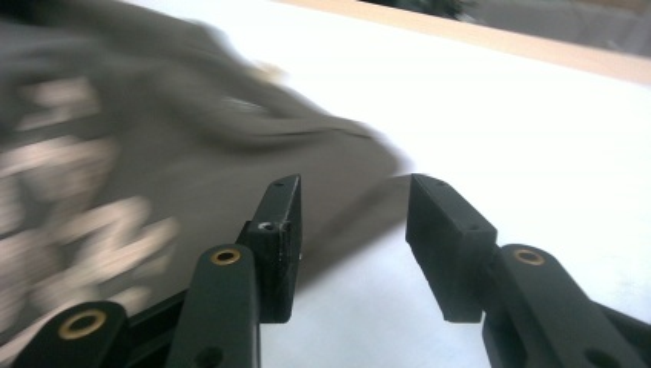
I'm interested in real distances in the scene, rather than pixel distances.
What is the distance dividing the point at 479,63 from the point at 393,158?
5.42 inches

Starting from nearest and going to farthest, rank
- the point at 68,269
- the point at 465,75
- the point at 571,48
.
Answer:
the point at 68,269 → the point at 465,75 → the point at 571,48

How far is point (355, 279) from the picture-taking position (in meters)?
0.15

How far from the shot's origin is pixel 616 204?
0.577 feet

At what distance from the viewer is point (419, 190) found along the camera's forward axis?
9.4cm

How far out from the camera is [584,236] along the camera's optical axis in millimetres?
164

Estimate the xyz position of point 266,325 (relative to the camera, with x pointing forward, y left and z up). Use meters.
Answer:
(0.143, 0.025, -0.061)

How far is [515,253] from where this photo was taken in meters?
0.07

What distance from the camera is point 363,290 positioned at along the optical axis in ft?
0.49

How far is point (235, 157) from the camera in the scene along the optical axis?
19.5 centimetres

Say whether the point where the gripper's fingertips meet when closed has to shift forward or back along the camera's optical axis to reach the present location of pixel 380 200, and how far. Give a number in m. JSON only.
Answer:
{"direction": "forward", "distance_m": 0.069}

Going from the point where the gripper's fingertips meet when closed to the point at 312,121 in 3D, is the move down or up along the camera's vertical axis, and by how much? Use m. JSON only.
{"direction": "up", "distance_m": 0.046}

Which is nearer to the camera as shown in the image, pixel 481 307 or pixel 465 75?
pixel 481 307

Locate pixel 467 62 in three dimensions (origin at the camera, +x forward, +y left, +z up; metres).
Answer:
(0.273, -0.117, 0.100)

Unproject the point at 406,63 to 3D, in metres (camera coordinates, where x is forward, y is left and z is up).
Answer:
(0.275, -0.067, 0.099)

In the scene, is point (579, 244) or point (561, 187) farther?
point (561, 187)

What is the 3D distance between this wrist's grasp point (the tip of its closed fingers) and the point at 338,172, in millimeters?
79

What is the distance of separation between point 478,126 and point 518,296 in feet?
0.61

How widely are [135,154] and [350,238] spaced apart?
13.1cm

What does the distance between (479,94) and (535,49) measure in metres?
0.13

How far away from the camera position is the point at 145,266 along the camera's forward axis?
0.495 feet

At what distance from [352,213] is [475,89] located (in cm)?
14.8

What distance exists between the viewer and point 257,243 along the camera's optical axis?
7.2 centimetres

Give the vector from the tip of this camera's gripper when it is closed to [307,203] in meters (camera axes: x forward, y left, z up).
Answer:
(0.065, 0.018, -0.004)

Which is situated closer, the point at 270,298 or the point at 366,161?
the point at 270,298

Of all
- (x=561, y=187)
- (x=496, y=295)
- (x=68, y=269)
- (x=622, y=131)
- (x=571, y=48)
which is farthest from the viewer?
(x=571, y=48)
